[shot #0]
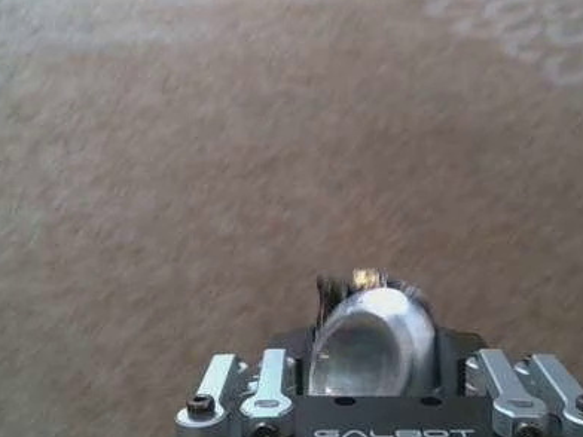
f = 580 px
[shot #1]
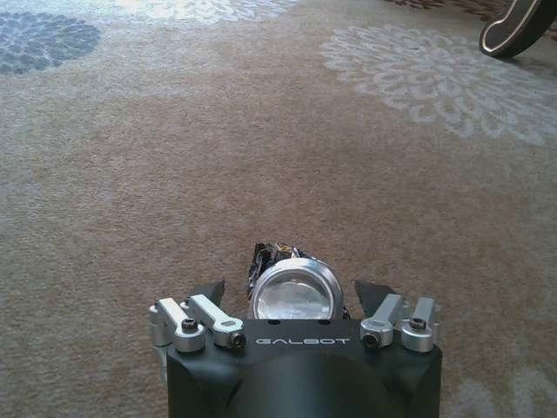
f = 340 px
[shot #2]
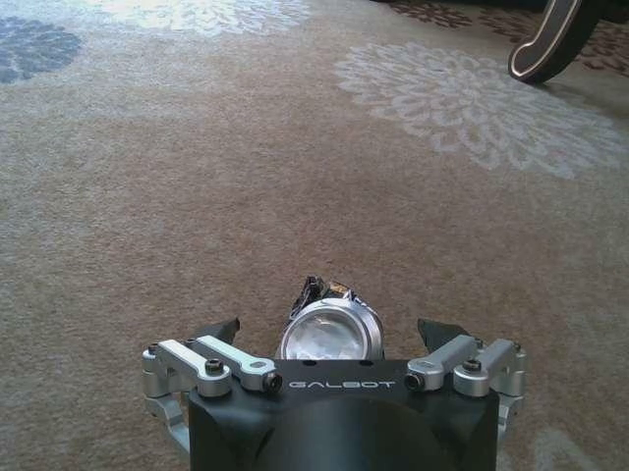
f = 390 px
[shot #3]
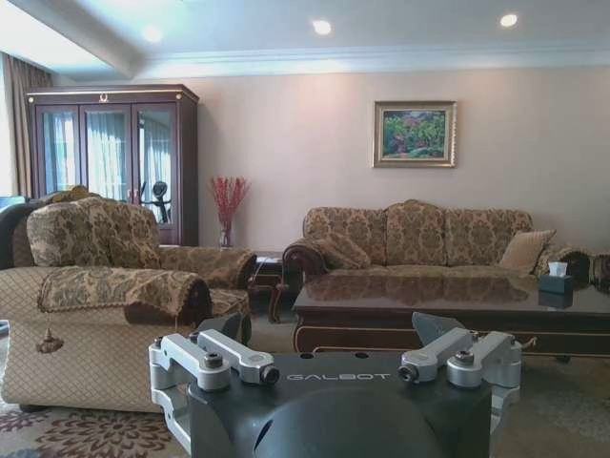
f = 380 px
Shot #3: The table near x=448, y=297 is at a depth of 1.824 m.
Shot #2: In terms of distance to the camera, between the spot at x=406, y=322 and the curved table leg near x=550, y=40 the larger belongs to the curved table leg near x=550, y=40.
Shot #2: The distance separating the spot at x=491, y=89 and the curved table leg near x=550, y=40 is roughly 0.118 m.
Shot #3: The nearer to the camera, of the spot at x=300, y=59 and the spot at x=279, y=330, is the spot at x=279, y=330.
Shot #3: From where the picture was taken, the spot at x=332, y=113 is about 3.665 m away.
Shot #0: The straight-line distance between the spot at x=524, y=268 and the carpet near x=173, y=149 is 0.219 m.
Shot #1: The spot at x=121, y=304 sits 0.233 m from the camera.
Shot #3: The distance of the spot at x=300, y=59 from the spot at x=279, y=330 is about 2.571 m.
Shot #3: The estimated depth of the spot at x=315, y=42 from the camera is 3.498 m.
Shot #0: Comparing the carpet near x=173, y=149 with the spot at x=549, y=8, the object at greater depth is the spot at x=549, y=8.
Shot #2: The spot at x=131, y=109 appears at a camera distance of 0.436 m.
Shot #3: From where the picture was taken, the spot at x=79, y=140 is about 3.481 m away.
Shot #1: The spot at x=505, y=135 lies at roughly 0.446 m from the camera.
